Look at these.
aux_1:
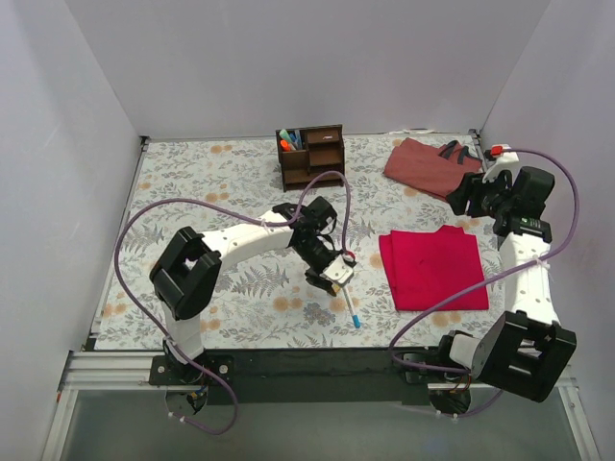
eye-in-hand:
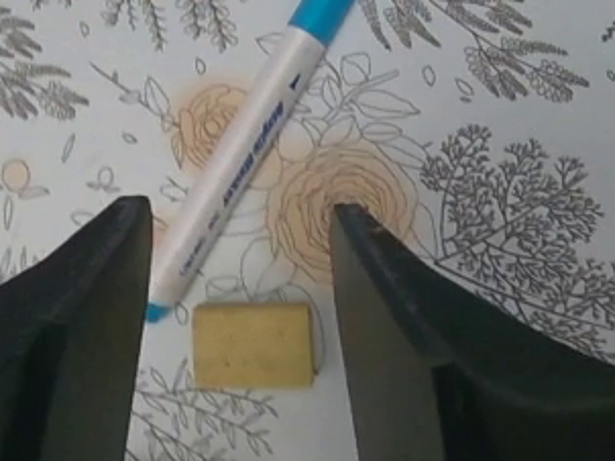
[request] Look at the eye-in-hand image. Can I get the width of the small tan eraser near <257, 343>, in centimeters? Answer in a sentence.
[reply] I'd put it at 2.3 cm.
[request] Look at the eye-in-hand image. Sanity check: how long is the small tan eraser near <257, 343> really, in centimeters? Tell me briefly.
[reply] Somewhere around 3.3 cm.
